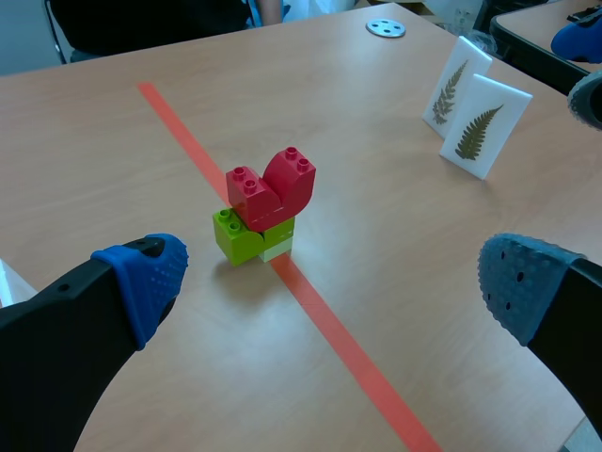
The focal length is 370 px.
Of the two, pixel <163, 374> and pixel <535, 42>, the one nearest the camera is pixel <163, 374>.
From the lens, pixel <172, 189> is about 0.38 m away.
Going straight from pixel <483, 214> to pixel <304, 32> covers 0.41 m.
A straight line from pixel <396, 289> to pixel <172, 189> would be 0.24 m long.
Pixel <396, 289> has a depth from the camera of 0.33 m.
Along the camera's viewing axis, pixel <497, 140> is 0.40 m out.
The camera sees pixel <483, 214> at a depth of 0.40 m.
